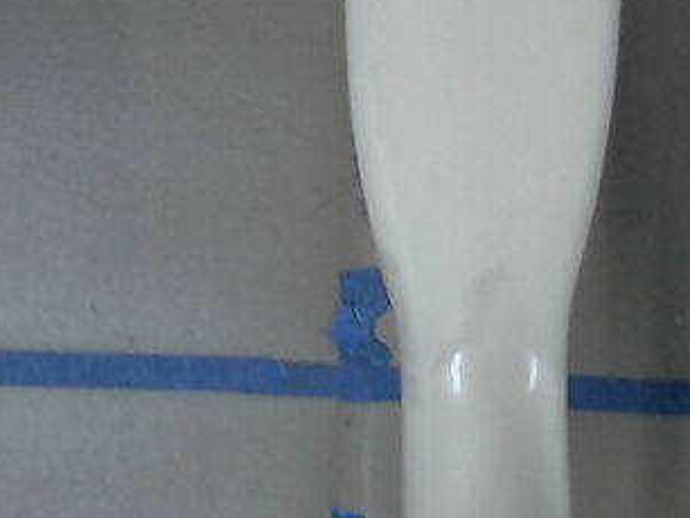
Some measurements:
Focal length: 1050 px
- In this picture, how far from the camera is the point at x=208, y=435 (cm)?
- 27.7 centimeters
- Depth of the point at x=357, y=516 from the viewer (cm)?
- 27.9 centimeters
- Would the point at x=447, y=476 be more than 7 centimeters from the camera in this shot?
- yes
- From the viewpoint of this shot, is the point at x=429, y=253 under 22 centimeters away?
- yes
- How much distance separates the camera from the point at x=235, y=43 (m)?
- 0.266 meters
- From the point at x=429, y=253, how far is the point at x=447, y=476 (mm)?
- 32 millimeters
